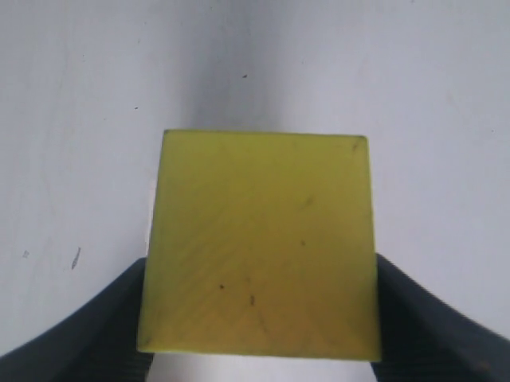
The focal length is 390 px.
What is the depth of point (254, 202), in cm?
10.4
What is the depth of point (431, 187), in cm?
27.5
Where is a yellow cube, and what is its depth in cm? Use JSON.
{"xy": [260, 262], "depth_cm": 9.9}
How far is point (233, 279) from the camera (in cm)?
9.8
